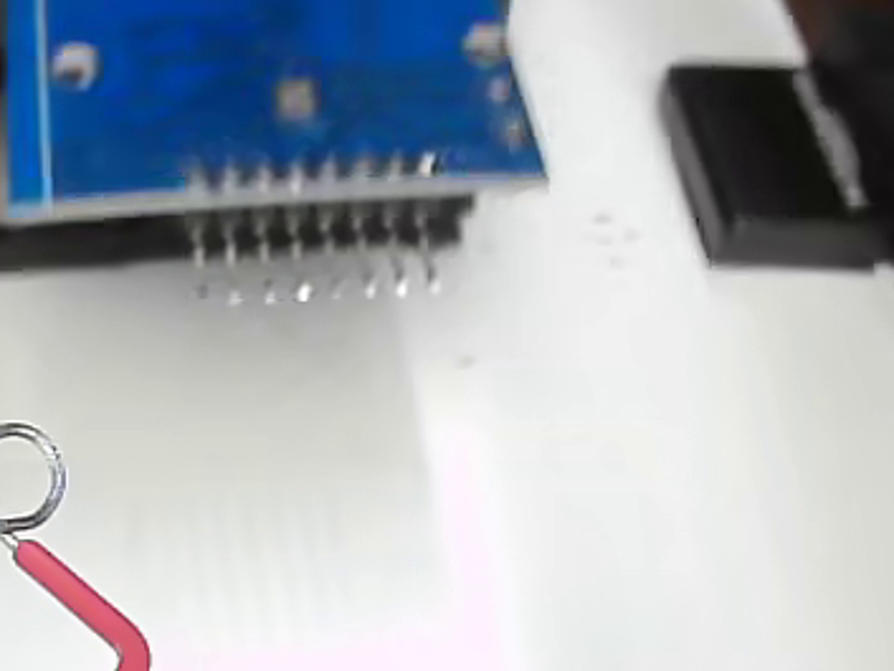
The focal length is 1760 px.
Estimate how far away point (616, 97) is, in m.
0.387
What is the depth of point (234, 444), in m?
0.339
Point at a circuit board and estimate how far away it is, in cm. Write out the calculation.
Location: (170, 94)
Edges: (8, 97), (514, 82)
Size in pixels = sqrt((514 - 8)^2 + (97 - 82)^2) = 506 px
Real size: about 8.4 cm
Depth = focal length * real size / size in pixels = 1760 * 8.4 / 506 = 29.2 cm
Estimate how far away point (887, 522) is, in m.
0.331
